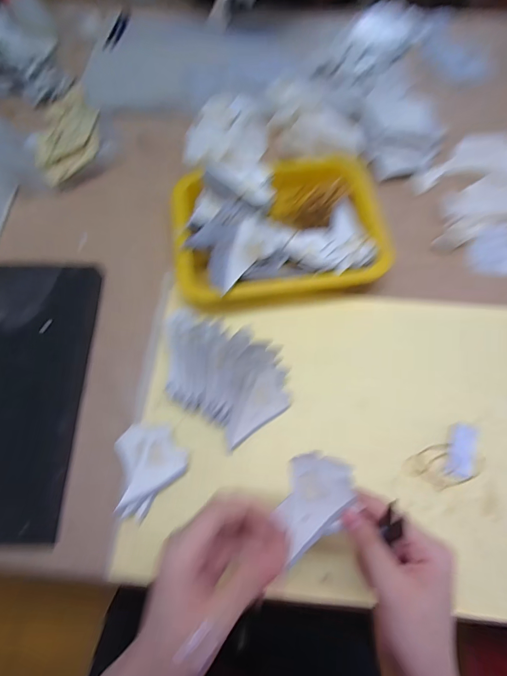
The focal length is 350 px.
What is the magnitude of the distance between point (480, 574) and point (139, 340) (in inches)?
16.46

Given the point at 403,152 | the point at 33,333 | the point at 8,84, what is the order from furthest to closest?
the point at 8,84, the point at 403,152, the point at 33,333

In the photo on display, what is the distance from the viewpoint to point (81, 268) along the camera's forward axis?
0.438 meters

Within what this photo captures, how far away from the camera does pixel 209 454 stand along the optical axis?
1.176 feet

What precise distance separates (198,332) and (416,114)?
0.485 m

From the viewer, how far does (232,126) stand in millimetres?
518

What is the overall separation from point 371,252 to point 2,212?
479 mm

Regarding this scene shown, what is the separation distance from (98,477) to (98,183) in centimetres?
39.6

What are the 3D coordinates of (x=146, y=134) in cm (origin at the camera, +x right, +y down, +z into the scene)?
(-16.0, -30.7, 52.2)

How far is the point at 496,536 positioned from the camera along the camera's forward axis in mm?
331

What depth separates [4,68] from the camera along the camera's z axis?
21.36 inches

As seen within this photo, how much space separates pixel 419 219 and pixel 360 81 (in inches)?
11.44

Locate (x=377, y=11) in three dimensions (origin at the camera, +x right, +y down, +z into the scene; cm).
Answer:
(22.4, -58.8, 62.5)

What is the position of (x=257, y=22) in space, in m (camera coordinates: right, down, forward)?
(0.008, -0.573, 0.630)

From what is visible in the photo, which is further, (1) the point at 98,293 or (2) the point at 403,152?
(2) the point at 403,152

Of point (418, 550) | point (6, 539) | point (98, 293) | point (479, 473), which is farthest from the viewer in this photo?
point (98, 293)

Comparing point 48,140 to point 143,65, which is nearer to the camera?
point 48,140

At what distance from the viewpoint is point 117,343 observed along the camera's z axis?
410 millimetres

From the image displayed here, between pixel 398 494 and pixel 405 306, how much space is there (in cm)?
22.2

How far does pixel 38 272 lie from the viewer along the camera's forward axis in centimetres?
41.4

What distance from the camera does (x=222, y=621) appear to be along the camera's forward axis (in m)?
0.194

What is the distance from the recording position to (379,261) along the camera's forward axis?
0.409m

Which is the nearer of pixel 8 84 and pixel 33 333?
pixel 33 333
